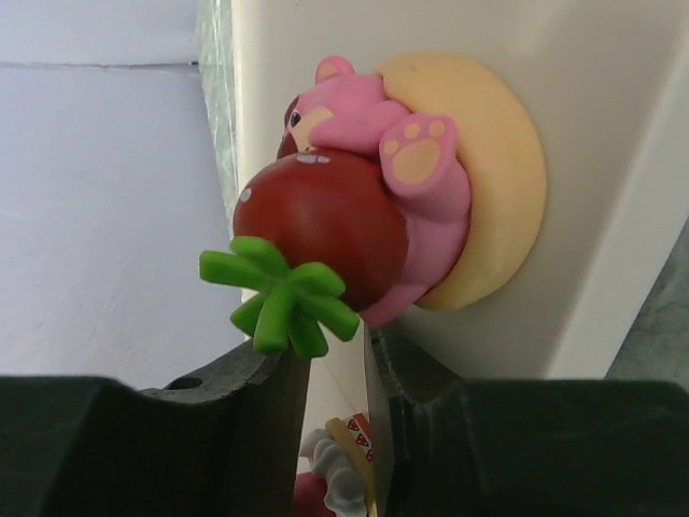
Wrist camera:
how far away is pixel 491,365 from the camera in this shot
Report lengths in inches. 4.0 inches
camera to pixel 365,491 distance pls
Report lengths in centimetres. 11.9 centimetres
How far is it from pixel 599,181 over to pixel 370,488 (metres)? 0.099 metres
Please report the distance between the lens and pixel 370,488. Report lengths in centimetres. 11.9 centimetres
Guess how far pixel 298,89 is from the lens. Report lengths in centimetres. 18.0 centimetres
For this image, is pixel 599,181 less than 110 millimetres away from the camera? yes
